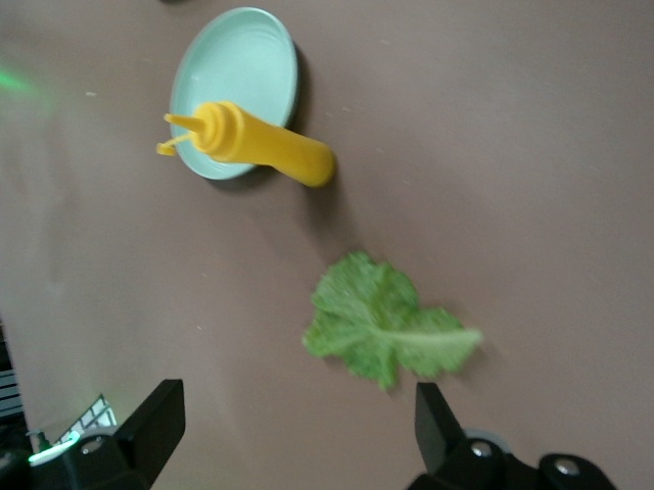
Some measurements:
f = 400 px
[request] Sideways direction to move the gripper away from the leaf?
a. left
b. right
[reply] a
[request] What lateral direction should the gripper take to retreat from the yellow sauce bottle?
a. left
b. right
[reply] b
[request] In image coordinates, must the leaf move up or down to reach the yellow sauce bottle?
a. up
b. down
[reply] a
